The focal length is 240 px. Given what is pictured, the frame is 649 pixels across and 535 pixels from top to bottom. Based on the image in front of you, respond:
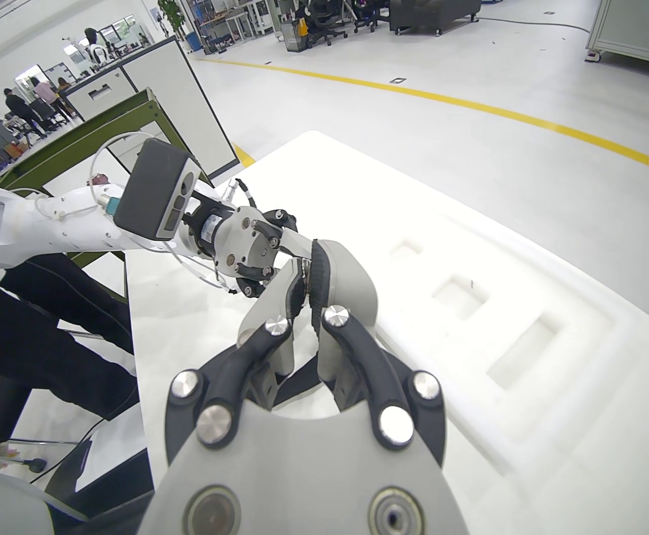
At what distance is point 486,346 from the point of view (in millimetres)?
244

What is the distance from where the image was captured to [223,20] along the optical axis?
4630mm

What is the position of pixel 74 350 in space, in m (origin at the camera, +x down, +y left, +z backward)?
(0.224, 0.596, -0.571)

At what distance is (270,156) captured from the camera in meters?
0.66

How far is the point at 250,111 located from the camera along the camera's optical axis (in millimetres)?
2588

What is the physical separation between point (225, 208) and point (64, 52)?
7070 mm

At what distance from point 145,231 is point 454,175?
4.933 feet

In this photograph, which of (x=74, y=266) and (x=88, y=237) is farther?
(x=74, y=266)

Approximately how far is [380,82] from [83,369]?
9.356 feet

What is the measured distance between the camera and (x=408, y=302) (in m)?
0.29

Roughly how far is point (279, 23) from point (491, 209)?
5.01 metres

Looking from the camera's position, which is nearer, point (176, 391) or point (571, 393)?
point (176, 391)

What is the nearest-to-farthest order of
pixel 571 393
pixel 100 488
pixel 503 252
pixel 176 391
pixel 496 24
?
1. pixel 176 391
2. pixel 571 393
3. pixel 503 252
4. pixel 100 488
5. pixel 496 24

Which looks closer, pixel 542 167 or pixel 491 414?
pixel 491 414

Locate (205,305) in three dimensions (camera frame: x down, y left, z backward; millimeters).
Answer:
(80, 195, -426)

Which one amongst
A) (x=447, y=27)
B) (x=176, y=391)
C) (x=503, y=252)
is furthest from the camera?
(x=447, y=27)

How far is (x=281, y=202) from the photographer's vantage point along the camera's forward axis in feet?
1.72

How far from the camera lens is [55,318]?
0.58 meters

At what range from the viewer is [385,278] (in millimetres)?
321

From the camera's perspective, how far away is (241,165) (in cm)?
191.0

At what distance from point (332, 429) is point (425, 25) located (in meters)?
4.31

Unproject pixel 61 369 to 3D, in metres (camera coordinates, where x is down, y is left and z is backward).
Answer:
(0.261, 0.607, -0.543)

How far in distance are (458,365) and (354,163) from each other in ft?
1.42
